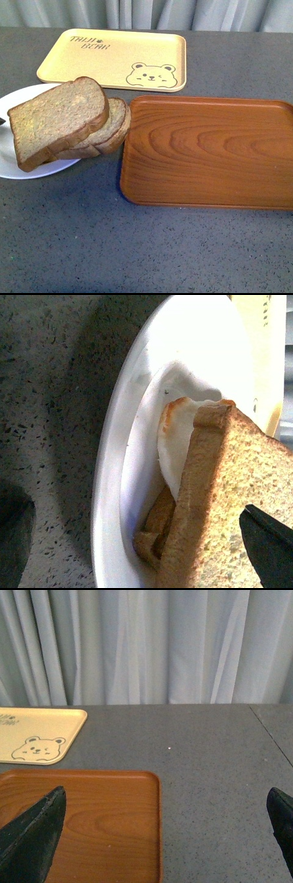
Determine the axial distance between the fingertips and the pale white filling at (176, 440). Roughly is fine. about 0.06 m
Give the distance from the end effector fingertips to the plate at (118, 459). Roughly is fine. about 0.02 m
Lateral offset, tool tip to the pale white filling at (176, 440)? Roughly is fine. right 0.03 m
